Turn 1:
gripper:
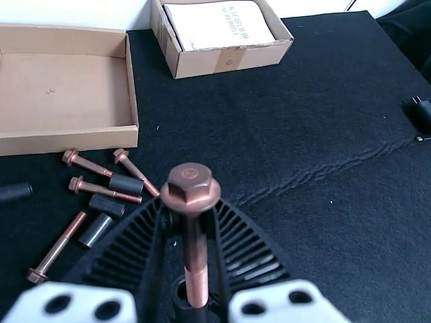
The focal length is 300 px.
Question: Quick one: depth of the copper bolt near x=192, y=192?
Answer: 0.111 m

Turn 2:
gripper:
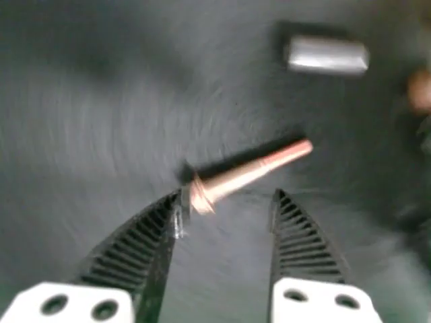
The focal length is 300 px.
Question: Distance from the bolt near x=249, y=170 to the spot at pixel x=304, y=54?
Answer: 0.068 m

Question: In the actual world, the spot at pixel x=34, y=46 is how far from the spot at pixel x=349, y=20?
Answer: 0.155 m

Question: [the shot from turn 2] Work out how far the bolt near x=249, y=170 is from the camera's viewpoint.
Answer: 0.174 m

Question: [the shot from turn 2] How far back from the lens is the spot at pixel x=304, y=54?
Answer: 0.137 m

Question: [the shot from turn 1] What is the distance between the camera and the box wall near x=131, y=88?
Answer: 0.352 m

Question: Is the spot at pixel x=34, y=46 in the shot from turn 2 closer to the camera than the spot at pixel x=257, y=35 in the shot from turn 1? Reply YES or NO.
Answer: YES

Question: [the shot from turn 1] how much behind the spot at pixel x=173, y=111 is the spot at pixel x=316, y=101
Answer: 0.075 m

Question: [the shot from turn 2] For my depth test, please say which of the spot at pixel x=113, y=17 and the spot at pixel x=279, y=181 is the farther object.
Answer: The spot at pixel x=279, y=181

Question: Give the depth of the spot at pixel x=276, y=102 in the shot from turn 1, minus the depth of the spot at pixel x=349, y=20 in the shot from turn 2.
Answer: 0.302 m

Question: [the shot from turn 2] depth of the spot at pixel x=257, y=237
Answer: 0.201 m

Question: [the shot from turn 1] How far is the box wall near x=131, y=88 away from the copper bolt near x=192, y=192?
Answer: 0.274 m

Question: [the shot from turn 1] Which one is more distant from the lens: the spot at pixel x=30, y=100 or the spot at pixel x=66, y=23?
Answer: The spot at pixel x=66, y=23

